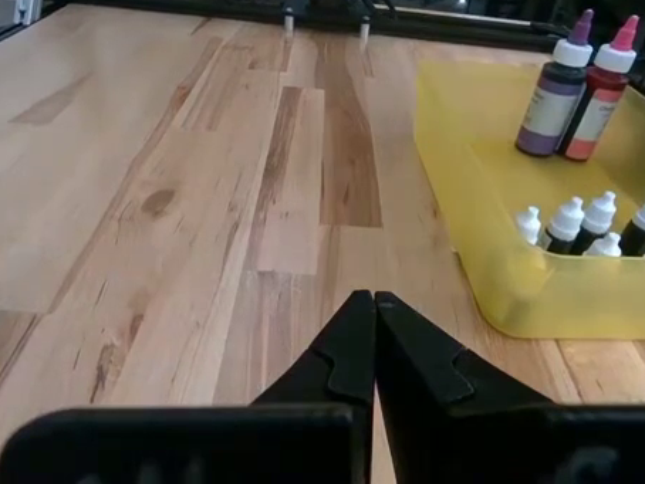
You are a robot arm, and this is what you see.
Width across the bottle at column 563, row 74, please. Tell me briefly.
Maybe 0.038 m.
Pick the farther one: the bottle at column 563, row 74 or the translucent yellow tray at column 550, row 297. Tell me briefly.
Looks like the bottle.
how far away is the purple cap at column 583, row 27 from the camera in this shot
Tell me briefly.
0.358 m.
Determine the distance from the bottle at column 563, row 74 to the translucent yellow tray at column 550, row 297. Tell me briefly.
Approximately 0.230 m.
